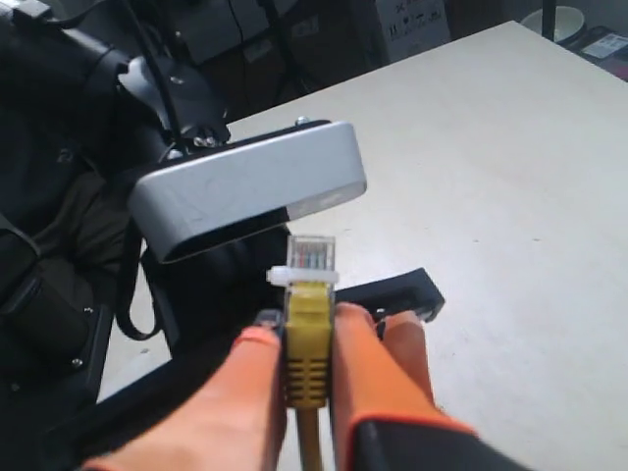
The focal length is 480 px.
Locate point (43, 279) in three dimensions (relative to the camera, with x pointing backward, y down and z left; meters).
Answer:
(-0.490, 0.064, 0.270)

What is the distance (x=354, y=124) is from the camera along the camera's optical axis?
2.537 feet

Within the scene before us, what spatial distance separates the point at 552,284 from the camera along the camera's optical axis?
0.441 m

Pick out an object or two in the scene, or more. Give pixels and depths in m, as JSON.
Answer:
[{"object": "plug", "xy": [311, 253], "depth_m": 0.117}, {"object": "yellow boot", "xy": [307, 347], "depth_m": 0.107}]

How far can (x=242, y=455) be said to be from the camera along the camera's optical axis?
0.202 ft

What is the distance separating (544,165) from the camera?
0.562 m

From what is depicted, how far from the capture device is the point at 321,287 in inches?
4.39

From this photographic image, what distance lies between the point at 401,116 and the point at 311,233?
0.879ft

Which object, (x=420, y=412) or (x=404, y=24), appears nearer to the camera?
(x=420, y=412)

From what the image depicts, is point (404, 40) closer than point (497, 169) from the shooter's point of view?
No

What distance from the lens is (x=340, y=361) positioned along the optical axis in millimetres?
95

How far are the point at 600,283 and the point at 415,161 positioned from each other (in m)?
0.280

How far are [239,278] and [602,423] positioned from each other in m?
0.305

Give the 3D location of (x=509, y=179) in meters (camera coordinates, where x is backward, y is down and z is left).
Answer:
(-0.563, -0.042, -0.228)

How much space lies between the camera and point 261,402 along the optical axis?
77mm

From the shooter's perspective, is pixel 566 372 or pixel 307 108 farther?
pixel 307 108

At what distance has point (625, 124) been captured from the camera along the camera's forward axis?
1.884ft

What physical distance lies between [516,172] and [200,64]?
1.459m
